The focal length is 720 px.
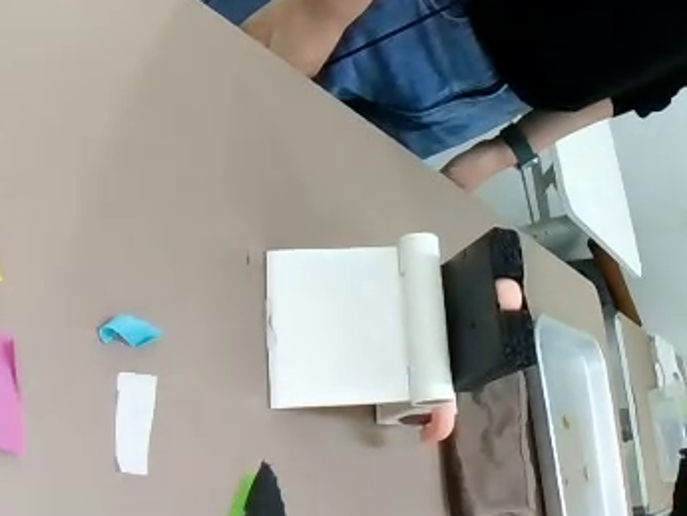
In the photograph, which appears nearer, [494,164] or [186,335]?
[186,335]

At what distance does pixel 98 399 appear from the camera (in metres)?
0.331

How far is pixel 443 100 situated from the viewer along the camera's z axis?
0.775m

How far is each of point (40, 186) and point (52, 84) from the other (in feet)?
0.189

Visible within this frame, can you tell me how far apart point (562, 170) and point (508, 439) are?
26.63 inches

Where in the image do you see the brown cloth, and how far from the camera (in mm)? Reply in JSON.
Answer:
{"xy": [486, 479], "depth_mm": 621}

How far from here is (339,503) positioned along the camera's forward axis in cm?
46.3

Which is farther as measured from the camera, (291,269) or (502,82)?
(502,82)

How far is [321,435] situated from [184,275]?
0.146 meters

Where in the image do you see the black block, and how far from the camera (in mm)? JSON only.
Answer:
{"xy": [486, 315], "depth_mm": 395}

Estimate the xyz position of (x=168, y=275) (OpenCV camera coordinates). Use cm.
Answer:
(-9.7, 1.0, 39.2)

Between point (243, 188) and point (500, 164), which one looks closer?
point (243, 188)

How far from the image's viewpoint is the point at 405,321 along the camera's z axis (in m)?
0.445

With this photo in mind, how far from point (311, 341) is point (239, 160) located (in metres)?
0.128

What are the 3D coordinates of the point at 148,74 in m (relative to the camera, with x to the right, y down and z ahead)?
(-0.118, -0.108, 0.413)

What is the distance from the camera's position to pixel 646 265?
374.2cm

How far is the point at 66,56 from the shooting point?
0.362 metres

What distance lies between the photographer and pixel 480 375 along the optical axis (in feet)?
1.311

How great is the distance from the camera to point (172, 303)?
390 mm
